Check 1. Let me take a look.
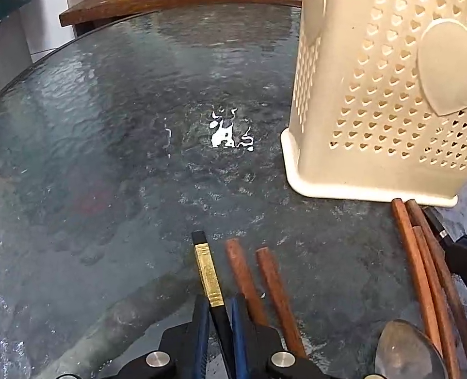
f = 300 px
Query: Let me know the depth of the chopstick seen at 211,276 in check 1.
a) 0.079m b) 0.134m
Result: b)
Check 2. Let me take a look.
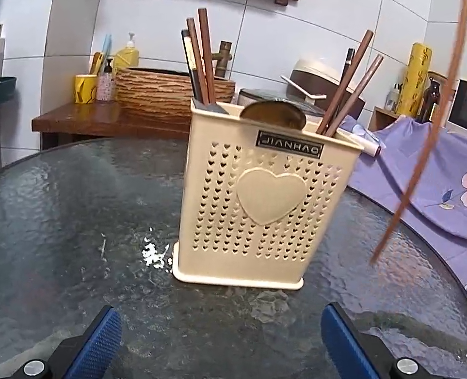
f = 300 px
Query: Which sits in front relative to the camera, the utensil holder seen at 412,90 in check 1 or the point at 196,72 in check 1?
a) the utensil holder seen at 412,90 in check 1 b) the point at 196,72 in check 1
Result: a)
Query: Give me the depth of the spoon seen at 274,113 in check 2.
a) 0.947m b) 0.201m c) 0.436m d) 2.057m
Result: b)
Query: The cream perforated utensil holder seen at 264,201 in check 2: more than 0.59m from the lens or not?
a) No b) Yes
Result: a)
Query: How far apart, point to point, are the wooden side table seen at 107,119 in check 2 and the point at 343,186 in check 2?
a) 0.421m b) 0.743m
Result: b)
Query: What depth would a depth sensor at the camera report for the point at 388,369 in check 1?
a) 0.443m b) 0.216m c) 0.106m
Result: c)
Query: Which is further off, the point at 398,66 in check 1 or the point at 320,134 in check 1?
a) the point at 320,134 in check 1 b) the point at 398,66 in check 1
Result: a)
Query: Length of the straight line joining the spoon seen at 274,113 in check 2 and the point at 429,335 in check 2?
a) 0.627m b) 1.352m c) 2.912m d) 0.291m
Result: d)
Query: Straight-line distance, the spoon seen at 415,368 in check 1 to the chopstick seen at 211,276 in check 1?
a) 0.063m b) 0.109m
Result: b)
